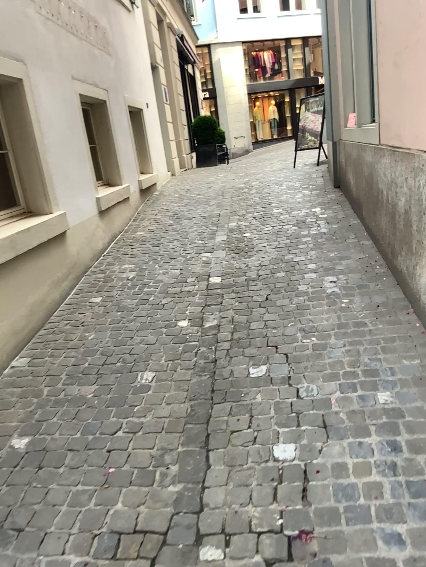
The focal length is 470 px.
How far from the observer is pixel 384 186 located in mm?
3363

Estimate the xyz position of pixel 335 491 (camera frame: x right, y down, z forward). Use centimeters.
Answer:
(46, 80, 175)

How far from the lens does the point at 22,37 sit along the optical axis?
12.0 feet

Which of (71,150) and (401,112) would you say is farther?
(71,150)

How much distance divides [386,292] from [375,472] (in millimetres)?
1633

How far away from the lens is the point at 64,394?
262cm

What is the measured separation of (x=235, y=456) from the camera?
202 cm

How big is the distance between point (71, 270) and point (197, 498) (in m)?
2.67

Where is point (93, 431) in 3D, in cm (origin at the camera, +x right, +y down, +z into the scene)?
(-58, 75, 229)

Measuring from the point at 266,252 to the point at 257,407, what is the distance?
2.26m

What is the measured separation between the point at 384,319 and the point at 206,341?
110 centimetres

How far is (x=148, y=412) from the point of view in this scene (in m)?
2.40

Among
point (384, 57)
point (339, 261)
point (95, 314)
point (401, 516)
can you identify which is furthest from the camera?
point (339, 261)

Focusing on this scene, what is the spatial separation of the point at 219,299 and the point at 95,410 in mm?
1402

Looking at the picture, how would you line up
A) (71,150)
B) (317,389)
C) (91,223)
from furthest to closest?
(91,223) > (71,150) > (317,389)

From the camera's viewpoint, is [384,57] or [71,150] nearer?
[384,57]

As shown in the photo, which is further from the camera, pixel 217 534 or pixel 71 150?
pixel 71 150

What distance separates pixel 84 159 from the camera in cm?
483

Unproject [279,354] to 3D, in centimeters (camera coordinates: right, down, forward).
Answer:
(39, 45, 271)

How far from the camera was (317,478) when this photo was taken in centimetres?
183

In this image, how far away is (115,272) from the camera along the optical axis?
14.4 ft

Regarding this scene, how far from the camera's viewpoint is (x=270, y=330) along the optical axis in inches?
118

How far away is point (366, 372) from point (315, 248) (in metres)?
2.01
